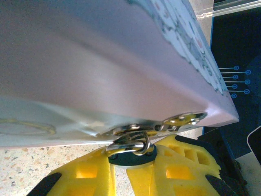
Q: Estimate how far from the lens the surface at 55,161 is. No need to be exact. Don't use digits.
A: fourteen centimetres
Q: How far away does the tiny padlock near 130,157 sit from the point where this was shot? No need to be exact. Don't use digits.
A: eight centimetres
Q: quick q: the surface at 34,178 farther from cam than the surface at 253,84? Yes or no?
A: no
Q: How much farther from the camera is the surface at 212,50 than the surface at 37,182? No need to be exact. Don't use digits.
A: sixty-two centimetres
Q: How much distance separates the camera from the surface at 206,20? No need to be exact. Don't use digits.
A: fifty-five centimetres
